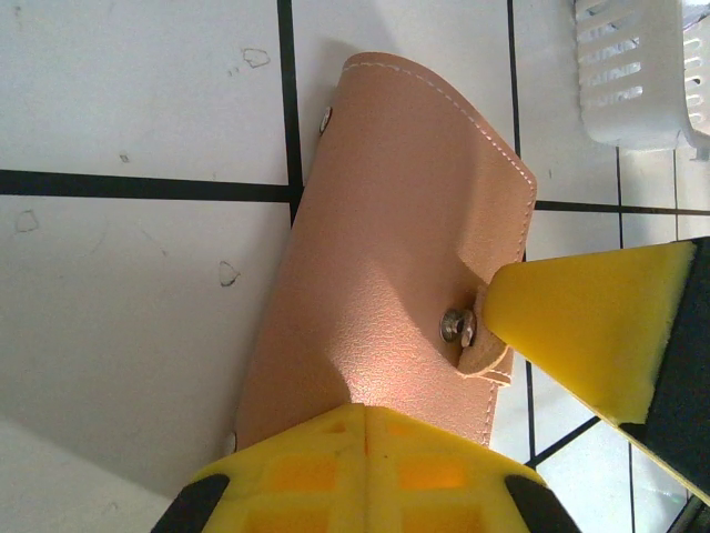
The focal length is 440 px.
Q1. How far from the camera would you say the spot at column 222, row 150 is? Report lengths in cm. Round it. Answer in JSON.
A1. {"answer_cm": 9}

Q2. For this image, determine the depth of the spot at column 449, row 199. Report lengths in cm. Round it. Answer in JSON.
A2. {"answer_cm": 10}

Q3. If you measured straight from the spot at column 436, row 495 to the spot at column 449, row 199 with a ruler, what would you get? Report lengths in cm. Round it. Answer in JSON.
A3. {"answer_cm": 7}

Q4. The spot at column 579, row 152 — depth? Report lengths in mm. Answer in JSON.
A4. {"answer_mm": 198}

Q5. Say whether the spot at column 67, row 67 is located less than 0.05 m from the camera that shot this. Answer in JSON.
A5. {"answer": false}

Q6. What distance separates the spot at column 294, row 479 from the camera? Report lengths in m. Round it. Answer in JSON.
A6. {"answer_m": 0.07}

